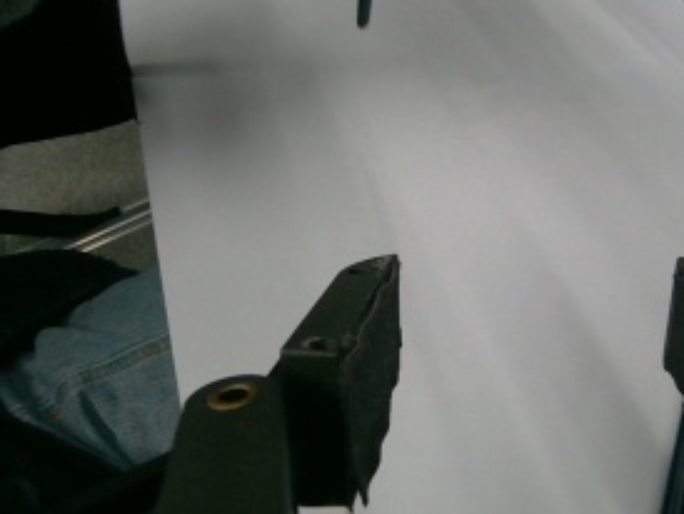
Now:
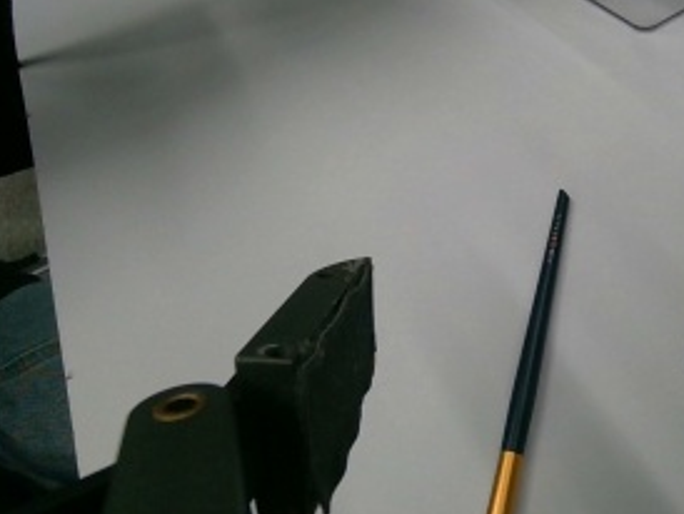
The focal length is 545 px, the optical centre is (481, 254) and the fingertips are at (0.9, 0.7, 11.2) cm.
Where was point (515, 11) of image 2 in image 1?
[654, 44]
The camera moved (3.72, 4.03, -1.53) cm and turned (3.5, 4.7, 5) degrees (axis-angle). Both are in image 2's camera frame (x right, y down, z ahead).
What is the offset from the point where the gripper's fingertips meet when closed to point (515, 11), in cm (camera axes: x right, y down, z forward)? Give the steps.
Match in image 1: (654, 44)
Lens distortion: small
With the camera's turn undone = (654, 44) rotated by (-3.5, -4.7, -5) degrees = (586, 74)
Shift in x = 586 − 515 = 71 px
Pixels from centre = 586 − 481 = 105 px
Depth = (focal length × move right − pixels from centre × move ahead) / shift = (545 × 3.72 − 105 × (-1.53)) / 71 = (2027.4 − (-160.65)) / 71 = 2188.05 / 71 = 30.8 cm
Right of the camera = (x − centre x) × depth / focal length = (515 − 481) × 30.8 / 545 = 1.9 cm
Down from the camera = (y − centre y) × depth / focal length = (11 − 254) × 30.8 / 545 = -13.7 cm
Offset = (right, down, depth) − fingertips = (1.9, -13.7, 30.8) − (0.9, 0.7, 11.2) = (1.0, -14.4, 19.6) cm
Would closing now pinch that exact spot? no
